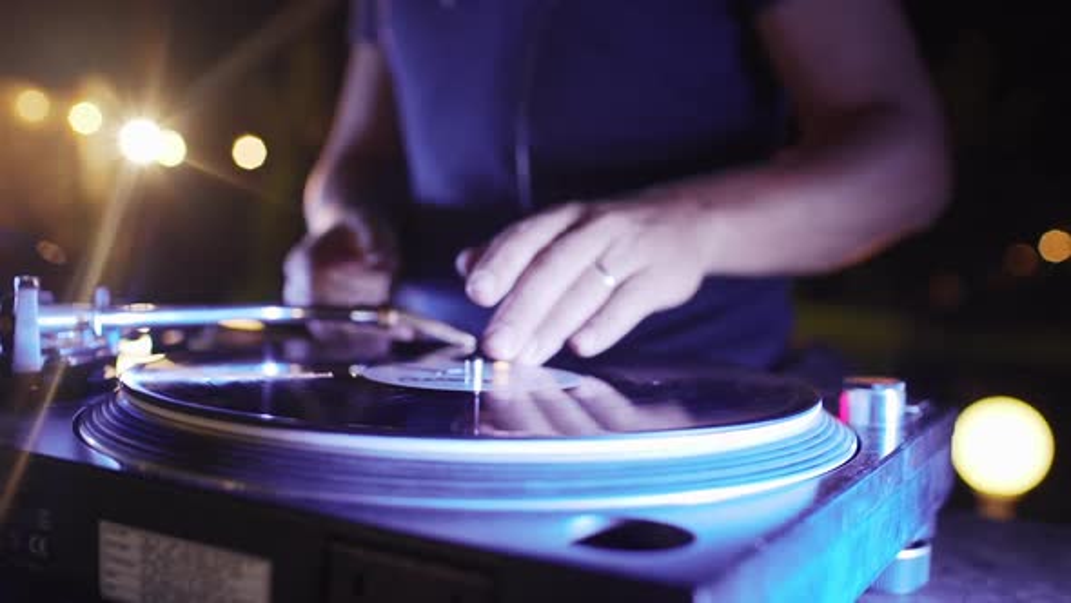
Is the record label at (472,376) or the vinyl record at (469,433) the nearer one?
The vinyl record
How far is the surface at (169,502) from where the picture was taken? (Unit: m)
About 0.510 m
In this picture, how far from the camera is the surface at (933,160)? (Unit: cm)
About 88.4 cm
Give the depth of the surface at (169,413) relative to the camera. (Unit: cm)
About 57.6 cm
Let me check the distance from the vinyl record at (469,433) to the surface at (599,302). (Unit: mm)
About 168 mm
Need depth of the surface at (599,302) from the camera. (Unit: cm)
About 69.1 cm
